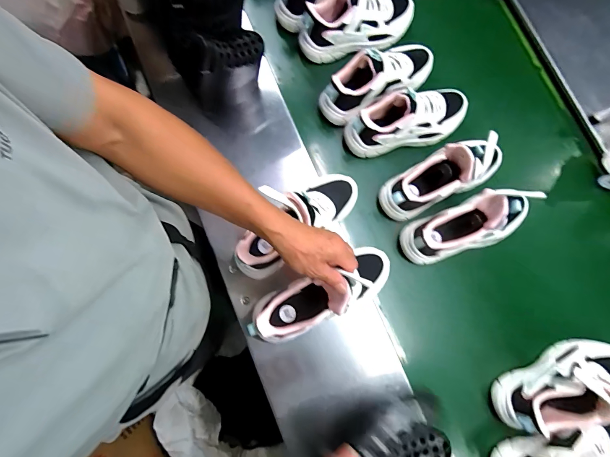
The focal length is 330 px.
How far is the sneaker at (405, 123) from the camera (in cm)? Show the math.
Edge pixels: (343, 133), (468, 106)
Real span across the view ≈ 24.9 cm
Apparent span = √((468 - 343)² + (133 - 106)²) = 128 px
Distance from the camera = focal length × real span / apparent span = 330 × 24.9 / 128 = 64.2 cm
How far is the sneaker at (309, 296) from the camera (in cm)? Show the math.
Edge pixels: (248, 333), (389, 260)
Real span across the view ≈ 24.9 cm
Apparent span = √((389 - 248)² + (333 - 260)²) = 159 px
Distance from the camera = focal length × real span / apparent span = 330 × 24.9 / 159 = 51.7 cm
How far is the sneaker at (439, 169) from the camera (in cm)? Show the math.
Edge pixels: (378, 205), (499, 147)
Real span across the view ≈ 24.5 cm
Apparent span = √((499 - 378)² + (205 - 147)²) = 134 px
Distance from the camera = focal length × real span / apparent span = 330 × 24.5 / 134 = 60.3 cm
